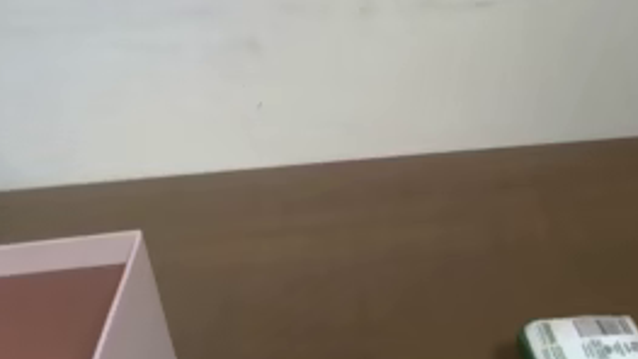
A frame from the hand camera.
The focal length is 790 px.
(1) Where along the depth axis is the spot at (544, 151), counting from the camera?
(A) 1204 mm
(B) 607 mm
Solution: (B) 607 mm
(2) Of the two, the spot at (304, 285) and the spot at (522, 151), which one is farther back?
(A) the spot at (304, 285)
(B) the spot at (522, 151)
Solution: (B) the spot at (522, 151)
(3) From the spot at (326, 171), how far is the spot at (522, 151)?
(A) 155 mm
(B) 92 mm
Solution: (A) 155 mm
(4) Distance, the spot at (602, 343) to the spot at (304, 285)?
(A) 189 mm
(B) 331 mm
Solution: (A) 189 mm
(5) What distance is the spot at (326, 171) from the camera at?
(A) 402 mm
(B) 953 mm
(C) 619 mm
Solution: (C) 619 mm
